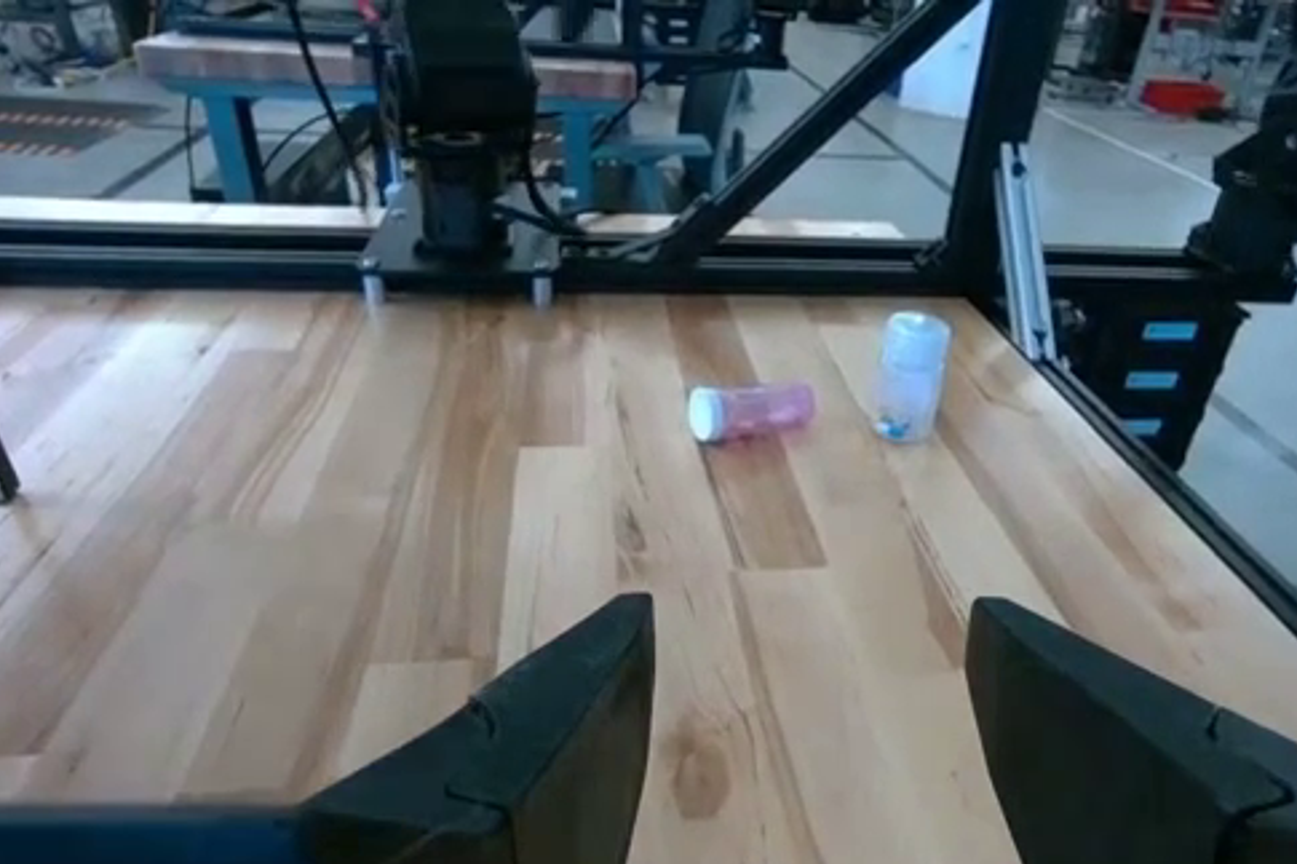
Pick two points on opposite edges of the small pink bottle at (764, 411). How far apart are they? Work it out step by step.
True span ≈ 6.7 cm
Edge pixels: (688, 416), (813, 408)
Span in the image = √((813 − 688)² + (416 − 408)²) = 125 px
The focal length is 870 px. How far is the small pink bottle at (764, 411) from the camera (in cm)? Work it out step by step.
Distance = focal length × true span ÷ span in the image = 870 × 6.7 ÷ 125 = 46.6 cm
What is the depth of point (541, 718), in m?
0.071
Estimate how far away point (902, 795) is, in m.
0.271
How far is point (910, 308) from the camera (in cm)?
61.6
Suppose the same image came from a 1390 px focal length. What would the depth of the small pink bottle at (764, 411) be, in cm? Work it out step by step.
Distance = focal length × true span ÷ span in the image = 1390 × 6.7 ÷ 125 = 74.5 cm
